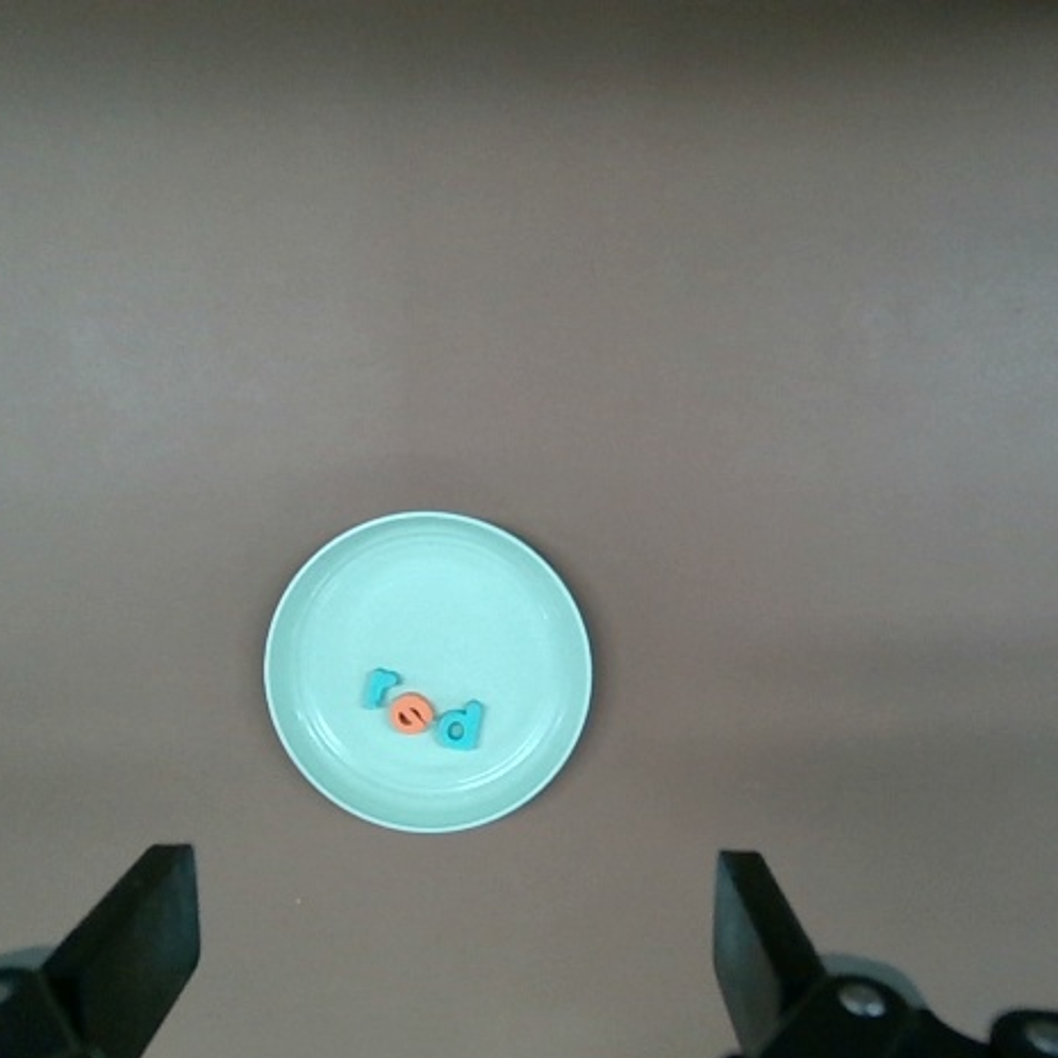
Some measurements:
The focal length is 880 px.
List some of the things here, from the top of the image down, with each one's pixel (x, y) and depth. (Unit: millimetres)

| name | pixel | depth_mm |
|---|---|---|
| turquoise plate | [456, 610] | 550 |
| blue letter | [381, 681] | 551 |
| blue letter | [458, 729] | 554 |

